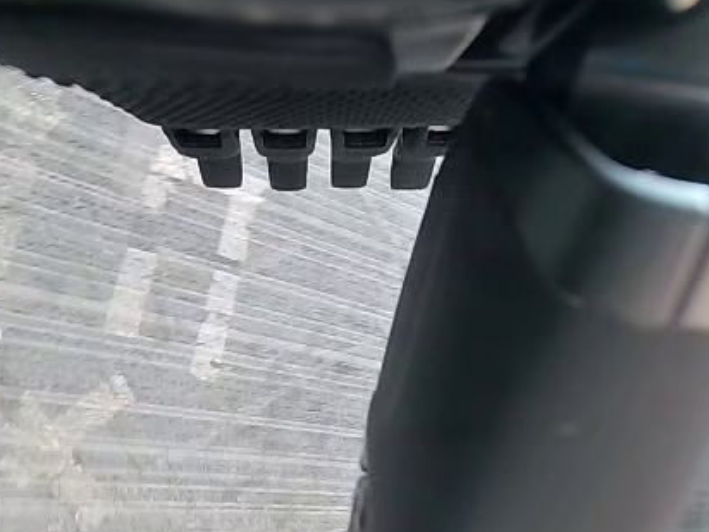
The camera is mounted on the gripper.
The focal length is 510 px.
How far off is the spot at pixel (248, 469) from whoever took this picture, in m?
0.723 m.
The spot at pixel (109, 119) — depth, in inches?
25.5 in.
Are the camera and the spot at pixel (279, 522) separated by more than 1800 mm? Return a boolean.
False
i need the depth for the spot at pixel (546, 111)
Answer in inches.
2.0 in.
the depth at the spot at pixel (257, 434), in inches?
29.1 in.
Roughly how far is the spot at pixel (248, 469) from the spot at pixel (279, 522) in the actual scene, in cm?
9.9 cm.
